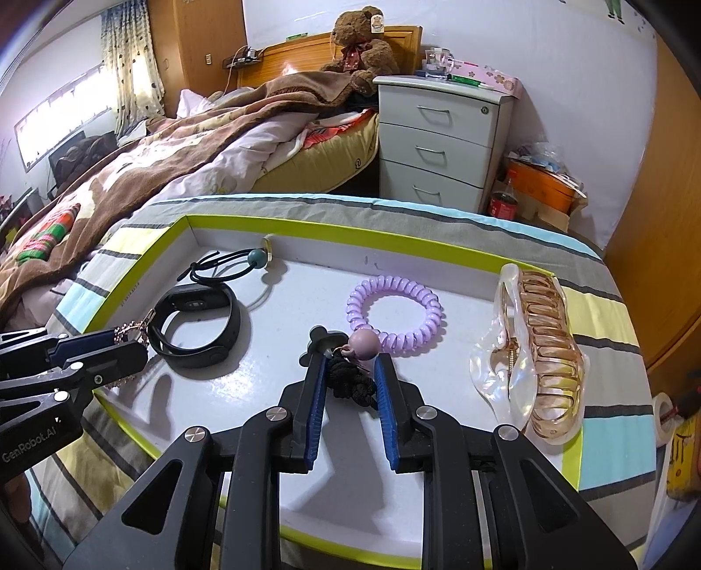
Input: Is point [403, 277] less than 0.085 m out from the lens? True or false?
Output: false
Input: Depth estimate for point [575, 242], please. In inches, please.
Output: roughly 7.8 in
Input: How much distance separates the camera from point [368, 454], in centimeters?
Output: roughly 10.4 cm
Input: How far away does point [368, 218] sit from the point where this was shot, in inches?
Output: roughly 8.6 in
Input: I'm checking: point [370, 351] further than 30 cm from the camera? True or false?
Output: false
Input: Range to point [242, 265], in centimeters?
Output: roughly 18.7 cm
